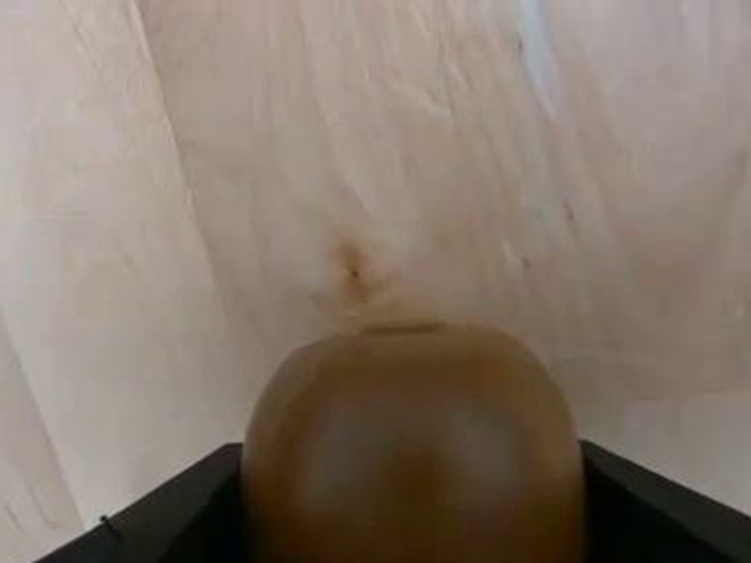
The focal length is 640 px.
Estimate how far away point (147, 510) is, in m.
0.078
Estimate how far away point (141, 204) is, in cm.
11.6
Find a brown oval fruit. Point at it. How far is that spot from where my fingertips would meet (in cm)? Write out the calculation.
Where the fingertips would meet: at (404, 467), depth ~ 10.9 cm
Brown oval fruit: at (416, 486), depth ~ 7.7 cm
Forward = object depth - fingertip depth = 7.7 - 10.9 = -3.2 cm
Right of the fingertips ~ -0.2 cm
Down from the fingertips ~ -0.3 cm
Total distance = sqrt(forward**2 + right**2 + down**2) = sqrt((-3.2)**2 + (-0.2)**2 + (-0.3)**2) = 3.2 cm
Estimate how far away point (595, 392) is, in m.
0.111
